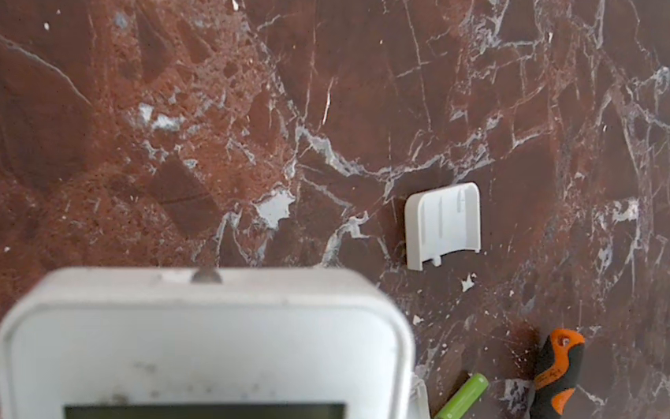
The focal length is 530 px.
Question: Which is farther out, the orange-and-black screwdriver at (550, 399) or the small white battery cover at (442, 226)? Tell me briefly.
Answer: It's the orange-and-black screwdriver.

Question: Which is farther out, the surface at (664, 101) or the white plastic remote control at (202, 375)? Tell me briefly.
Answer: It's the surface at (664, 101).

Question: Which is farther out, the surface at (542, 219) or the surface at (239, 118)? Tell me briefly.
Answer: It's the surface at (542, 219).

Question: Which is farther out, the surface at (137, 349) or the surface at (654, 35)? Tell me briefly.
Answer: It's the surface at (654, 35).

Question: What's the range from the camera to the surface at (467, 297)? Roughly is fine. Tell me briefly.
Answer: It's roughly 14 in from the lens.

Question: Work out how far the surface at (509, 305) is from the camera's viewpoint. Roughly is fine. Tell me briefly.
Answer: Somewhere near 15 in.

